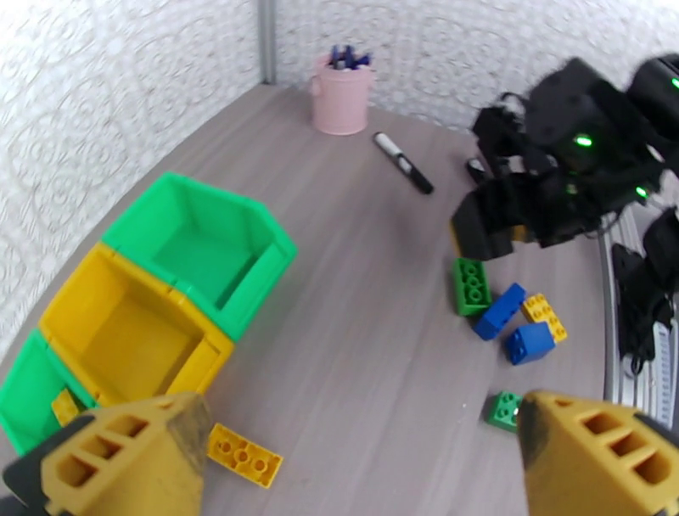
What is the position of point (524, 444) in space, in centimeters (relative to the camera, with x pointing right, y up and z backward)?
(5.1, -5.9, -8.4)

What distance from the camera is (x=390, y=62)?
622 millimetres

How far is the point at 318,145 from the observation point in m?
0.540

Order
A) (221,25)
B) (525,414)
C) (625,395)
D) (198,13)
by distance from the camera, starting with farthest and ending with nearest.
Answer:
(221,25), (198,13), (625,395), (525,414)

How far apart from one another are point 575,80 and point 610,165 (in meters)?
0.059

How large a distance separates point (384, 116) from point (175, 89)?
379 millimetres

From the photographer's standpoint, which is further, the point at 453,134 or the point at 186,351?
the point at 453,134

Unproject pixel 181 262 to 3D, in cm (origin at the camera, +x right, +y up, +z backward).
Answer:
(-20.3, -1.8, -37.7)

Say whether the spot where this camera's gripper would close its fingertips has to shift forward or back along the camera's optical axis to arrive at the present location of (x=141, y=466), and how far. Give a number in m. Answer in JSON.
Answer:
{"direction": "back", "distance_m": 0.036}

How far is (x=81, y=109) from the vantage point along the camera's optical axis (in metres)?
0.335

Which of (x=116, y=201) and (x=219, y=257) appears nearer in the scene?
(x=219, y=257)

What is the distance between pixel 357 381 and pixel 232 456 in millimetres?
136

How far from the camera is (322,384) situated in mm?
307

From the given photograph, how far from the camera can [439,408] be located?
29.6 centimetres

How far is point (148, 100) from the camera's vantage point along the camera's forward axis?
1.485ft

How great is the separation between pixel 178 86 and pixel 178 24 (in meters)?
0.115

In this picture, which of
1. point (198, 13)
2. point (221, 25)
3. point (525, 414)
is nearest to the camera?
point (525, 414)

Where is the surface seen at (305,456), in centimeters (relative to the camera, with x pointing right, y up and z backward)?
(-4.3, -18.0, -26.3)

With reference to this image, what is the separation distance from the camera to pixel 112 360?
28.8cm

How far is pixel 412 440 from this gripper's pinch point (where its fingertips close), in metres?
0.228

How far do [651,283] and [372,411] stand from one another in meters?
0.384

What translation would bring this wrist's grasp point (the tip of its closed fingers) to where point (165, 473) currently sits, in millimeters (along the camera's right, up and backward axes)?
(-49, -8, 27)

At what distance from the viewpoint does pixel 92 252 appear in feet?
0.933

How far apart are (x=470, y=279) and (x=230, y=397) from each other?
0.890 ft

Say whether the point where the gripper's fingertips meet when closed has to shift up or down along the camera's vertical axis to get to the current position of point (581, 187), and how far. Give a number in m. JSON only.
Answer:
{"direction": "up", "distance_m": 0.094}

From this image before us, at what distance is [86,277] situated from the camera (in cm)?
27.9

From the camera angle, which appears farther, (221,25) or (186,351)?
(221,25)
